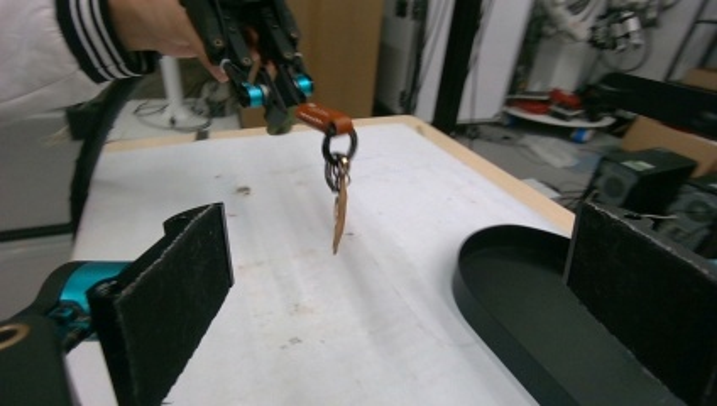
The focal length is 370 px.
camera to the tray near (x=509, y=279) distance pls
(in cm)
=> Looks like 35.6 centimeters.
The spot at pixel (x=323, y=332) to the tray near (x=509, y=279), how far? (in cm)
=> That's roughly 18.9 centimeters.
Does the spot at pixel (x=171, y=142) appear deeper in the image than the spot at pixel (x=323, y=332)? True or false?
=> True
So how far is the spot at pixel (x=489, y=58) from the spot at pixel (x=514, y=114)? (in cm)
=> Around 57.8 centimeters.
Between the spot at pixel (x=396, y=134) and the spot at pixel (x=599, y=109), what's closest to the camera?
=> I'd say the spot at pixel (x=396, y=134).
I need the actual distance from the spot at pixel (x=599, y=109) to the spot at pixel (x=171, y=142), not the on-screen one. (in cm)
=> That's roughly 306.1 centimeters.
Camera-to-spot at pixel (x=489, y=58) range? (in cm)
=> 232.2 centimeters or so.
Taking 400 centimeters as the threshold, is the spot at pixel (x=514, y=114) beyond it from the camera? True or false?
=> False
